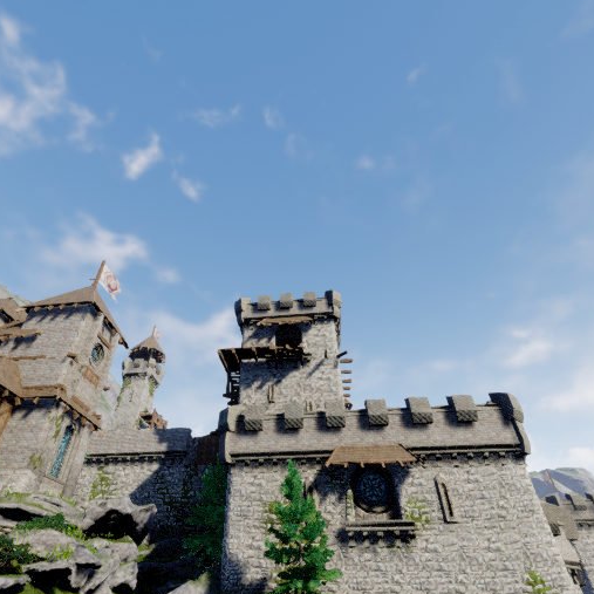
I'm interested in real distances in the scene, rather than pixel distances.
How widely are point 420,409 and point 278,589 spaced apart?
14419 millimetres

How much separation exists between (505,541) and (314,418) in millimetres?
13087

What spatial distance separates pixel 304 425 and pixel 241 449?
15.7 feet

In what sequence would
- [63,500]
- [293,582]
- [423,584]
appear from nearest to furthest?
[293,582], [423,584], [63,500]

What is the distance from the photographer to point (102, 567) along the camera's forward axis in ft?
60.3

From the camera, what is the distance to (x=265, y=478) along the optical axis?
83.8ft

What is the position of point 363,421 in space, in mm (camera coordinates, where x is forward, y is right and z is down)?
(27330, 4717, 9122)

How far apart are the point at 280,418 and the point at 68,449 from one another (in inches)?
666

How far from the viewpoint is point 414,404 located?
2737cm

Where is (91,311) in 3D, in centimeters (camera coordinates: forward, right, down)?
(3283, -1875, 149)

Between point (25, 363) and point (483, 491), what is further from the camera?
point (25, 363)

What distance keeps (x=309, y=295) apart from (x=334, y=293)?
2712 mm

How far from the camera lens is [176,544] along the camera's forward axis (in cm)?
3324

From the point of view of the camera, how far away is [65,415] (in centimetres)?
2744

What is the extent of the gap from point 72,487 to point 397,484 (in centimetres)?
2421

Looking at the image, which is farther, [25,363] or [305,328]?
[305,328]

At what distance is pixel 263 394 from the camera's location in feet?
116

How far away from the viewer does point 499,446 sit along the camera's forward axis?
84.6ft

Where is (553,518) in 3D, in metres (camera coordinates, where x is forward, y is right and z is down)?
(26.41, 17.15, 15.07)

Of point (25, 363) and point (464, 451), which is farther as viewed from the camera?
point (25, 363)

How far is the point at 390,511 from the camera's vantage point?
2423cm

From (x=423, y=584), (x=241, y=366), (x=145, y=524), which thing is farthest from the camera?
(x=241, y=366)

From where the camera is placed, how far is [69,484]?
27.3 m
